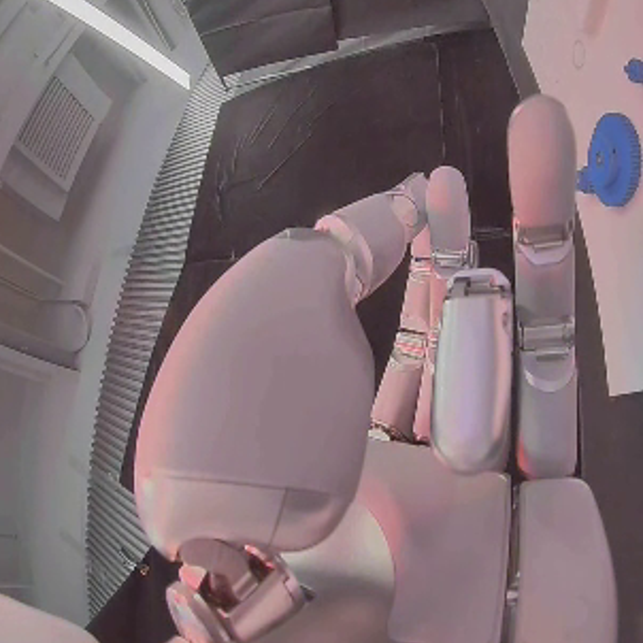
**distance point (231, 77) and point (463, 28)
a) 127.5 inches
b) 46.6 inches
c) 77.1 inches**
b

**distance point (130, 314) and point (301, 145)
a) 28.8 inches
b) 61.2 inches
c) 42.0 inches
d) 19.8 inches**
c

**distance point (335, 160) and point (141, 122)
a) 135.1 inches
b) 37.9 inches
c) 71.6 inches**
c

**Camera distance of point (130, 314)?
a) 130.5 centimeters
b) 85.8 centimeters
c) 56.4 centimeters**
a

